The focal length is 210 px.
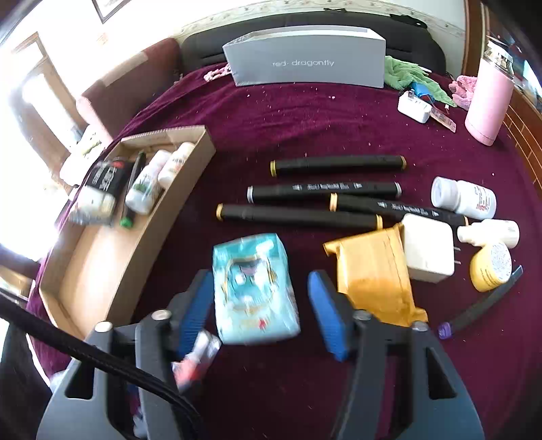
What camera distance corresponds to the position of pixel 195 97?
1.204 feet

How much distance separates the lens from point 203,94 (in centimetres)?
36.9

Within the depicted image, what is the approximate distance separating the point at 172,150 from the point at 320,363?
307mm

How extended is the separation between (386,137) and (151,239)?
283 mm

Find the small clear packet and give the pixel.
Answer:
[196, 355]

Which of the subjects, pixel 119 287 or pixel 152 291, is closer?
pixel 119 287

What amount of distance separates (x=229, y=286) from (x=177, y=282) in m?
0.060

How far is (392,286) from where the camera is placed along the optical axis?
10.1 cm

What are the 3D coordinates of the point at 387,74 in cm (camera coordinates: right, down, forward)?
(24.9, -28.9, 27.6)

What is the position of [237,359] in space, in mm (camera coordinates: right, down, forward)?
(-16, 101, 129)

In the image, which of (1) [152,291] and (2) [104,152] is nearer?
(1) [152,291]

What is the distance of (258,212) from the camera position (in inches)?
6.89

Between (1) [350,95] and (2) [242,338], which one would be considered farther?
(1) [350,95]

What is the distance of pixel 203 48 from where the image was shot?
1046 mm

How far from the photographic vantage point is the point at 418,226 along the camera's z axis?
125mm

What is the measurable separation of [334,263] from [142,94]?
1555 mm

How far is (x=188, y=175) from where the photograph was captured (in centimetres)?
21.0

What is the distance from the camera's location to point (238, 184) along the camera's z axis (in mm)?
213
